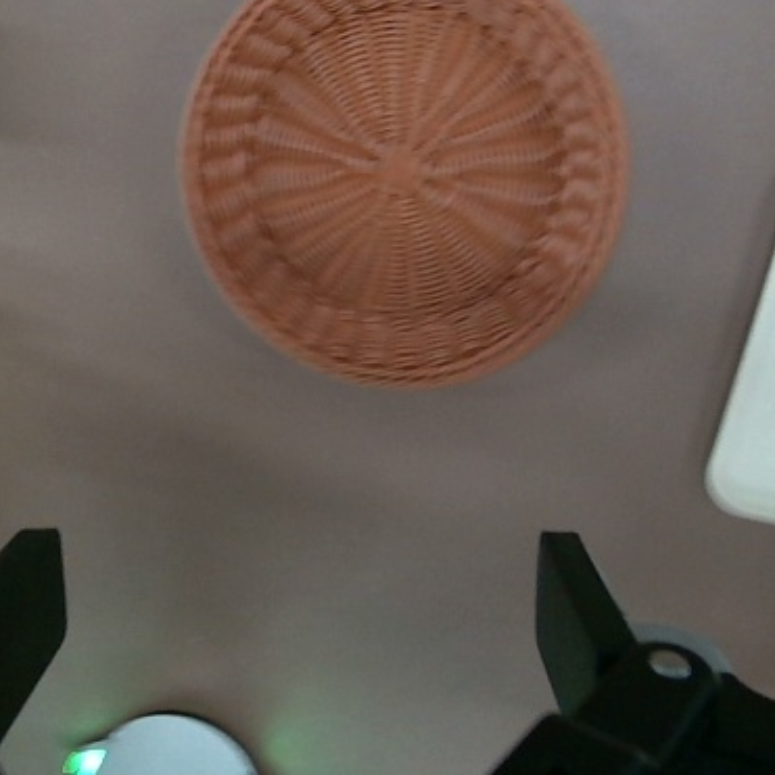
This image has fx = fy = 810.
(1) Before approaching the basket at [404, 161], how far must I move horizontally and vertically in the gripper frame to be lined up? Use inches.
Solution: Move the gripper 1.6 in right and 2.7 in up.
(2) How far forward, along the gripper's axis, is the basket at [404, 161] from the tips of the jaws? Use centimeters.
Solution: About 42.2 cm.
